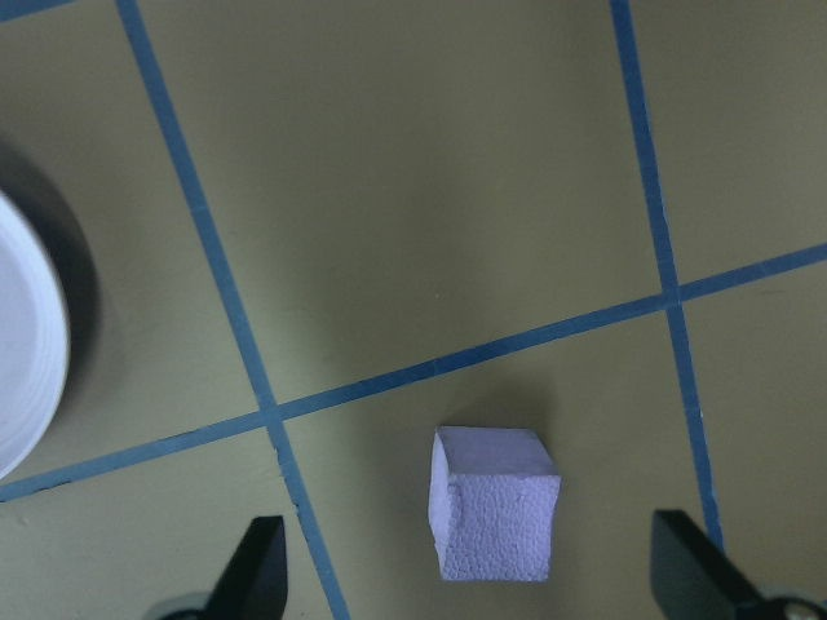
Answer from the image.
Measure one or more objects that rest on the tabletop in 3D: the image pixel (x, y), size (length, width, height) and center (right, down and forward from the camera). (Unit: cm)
purple foam block: [494, 492]; [5.9, 5.9, 6.5]; [3.9, 10.1, 32.7] cm

